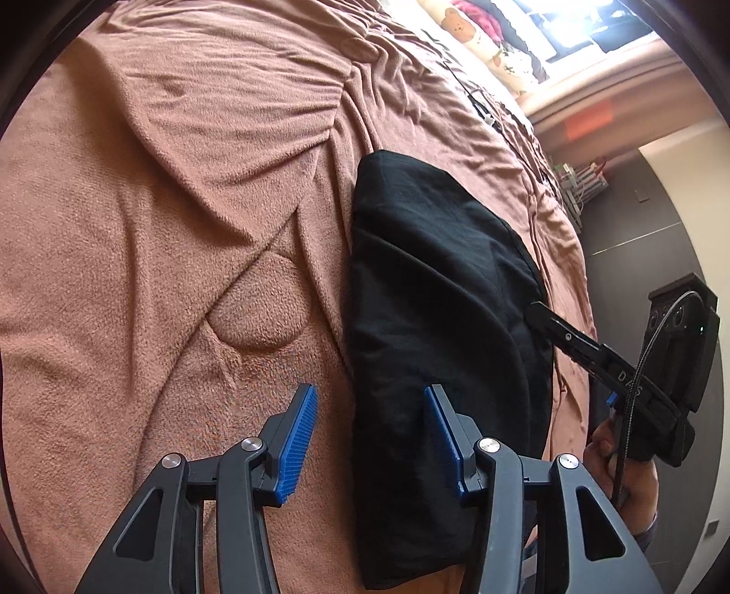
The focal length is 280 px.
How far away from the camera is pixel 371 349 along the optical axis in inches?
4.97

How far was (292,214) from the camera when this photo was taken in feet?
0.492

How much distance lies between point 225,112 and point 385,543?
27.3cm

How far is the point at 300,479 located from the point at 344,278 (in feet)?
0.360

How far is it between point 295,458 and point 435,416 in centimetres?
5.3

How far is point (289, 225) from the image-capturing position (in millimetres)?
147

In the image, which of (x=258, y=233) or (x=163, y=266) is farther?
(x=258, y=233)

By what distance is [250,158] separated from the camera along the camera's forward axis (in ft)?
0.453

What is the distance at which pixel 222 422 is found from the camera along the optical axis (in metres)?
0.102

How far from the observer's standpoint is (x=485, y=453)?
0.071 m

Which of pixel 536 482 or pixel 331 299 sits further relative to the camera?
pixel 331 299

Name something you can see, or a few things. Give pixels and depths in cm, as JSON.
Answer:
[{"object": "black pants", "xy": [434, 297], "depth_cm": 13.9}, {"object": "brown blanket", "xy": [159, 228], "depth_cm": 10.1}]

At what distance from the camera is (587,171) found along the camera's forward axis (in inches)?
44.33

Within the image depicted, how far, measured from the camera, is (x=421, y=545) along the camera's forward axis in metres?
0.102

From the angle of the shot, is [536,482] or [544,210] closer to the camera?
[536,482]

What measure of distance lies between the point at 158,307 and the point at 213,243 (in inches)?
1.59

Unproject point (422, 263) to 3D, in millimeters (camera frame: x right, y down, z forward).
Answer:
(29, -27, 139)

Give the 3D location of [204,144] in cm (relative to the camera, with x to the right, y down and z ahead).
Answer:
(-9.5, -10.1, 12.1)
